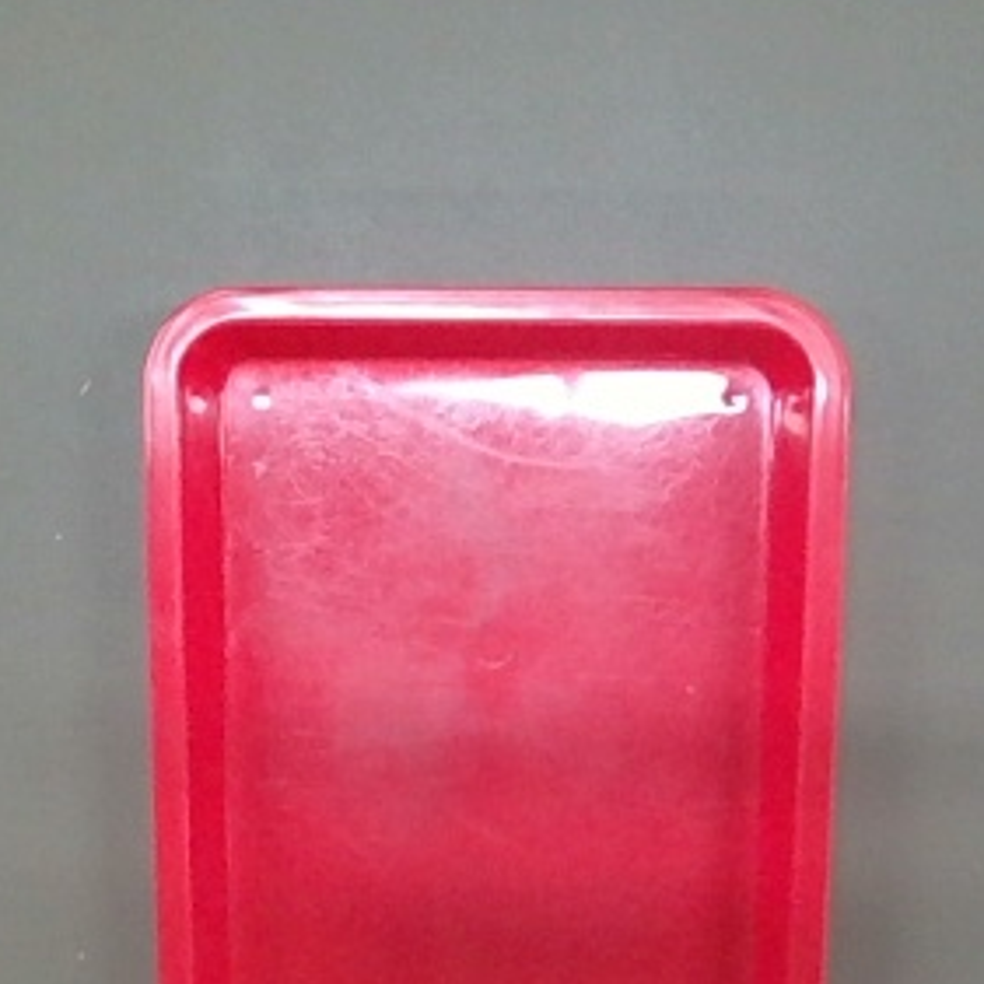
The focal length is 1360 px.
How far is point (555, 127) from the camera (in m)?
0.52
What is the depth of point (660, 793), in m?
0.56
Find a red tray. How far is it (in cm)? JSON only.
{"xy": [502, 754], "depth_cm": 55.5}
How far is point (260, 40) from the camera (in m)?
0.52
